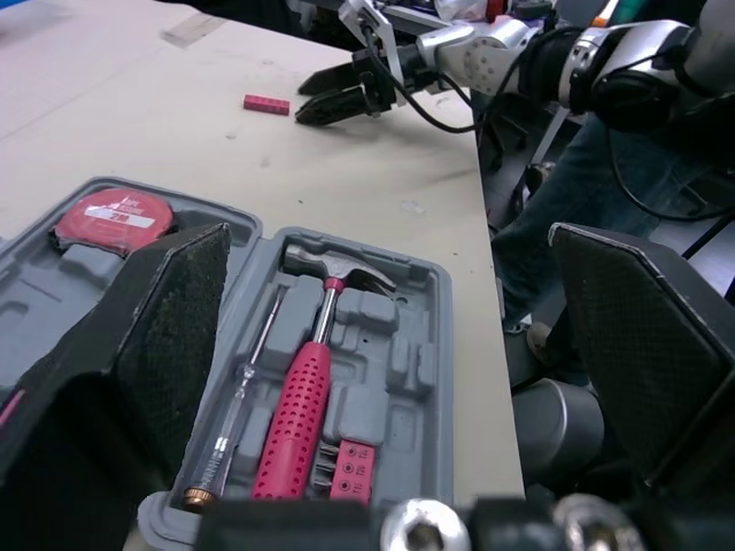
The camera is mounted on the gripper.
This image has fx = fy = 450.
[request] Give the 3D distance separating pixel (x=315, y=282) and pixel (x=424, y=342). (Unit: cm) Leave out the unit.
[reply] 7.4
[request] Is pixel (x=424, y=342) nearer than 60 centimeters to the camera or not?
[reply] Yes.
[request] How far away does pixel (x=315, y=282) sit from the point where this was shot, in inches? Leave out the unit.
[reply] 10.6
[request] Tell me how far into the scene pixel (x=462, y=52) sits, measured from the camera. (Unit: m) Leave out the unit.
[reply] 0.429
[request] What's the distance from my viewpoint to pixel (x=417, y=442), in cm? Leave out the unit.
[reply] 22.0
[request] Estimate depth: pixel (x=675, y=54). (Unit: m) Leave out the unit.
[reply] 0.330
